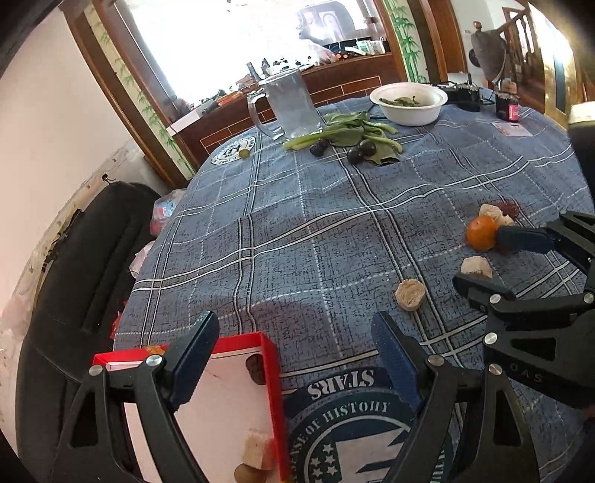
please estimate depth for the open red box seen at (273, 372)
0.146 m
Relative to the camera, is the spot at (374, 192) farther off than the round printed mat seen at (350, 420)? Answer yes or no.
yes
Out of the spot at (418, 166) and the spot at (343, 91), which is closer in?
the spot at (418, 166)
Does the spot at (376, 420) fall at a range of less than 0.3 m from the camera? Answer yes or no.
yes
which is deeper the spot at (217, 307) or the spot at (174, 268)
the spot at (174, 268)
